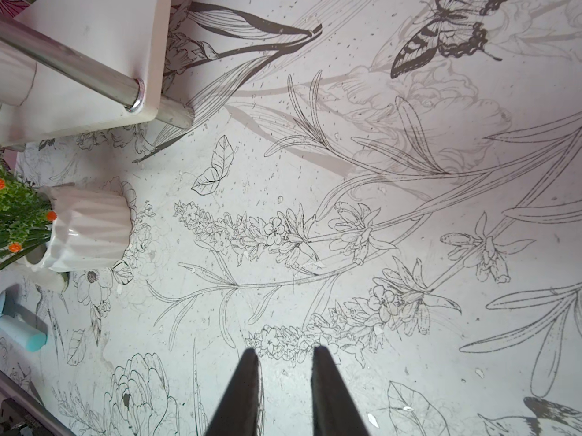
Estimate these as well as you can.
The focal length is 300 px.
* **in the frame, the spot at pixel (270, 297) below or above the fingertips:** Above.
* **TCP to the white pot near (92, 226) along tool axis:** 21.6 cm.
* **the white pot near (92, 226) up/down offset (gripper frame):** Down: 8.6 cm.
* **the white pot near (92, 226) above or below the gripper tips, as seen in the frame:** Above.
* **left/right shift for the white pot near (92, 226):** Left: 21.2 cm.
